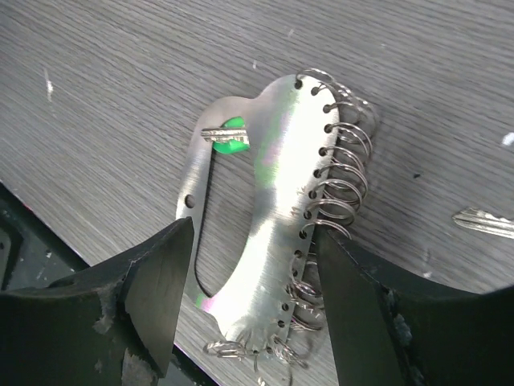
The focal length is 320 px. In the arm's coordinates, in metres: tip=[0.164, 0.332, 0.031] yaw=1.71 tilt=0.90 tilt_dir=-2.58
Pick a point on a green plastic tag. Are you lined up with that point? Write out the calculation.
Green plastic tag: at (233, 146)
Spot straight below the gripper: (262, 226)
Error right in the image ≈ -0.018 m
Error up in the image ≈ 0.040 m
Image right, in the arm's axes = (cos(yaw), sin(yaw)) = (cos(1.71), sin(1.71)) = (-0.139, 0.990)
Image up, in the arm's axes = (-sin(yaw), cos(yaw)) = (-0.990, -0.139)
Move = error right × image right + error up × image up = -0.018 × (-0.139, 0.990) + 0.040 × (-0.990, -0.139) = (-0.037, -0.023) m
New position = tip + move = (0.164, 0.332) + (-0.037, -0.023) = (0.127, 0.309) m
Distance to move = √((-0.037)² + (-0.023)²) = 0.044 m
Lined up (within 0.02 m)? 0.044 ≥ 0.02, so no
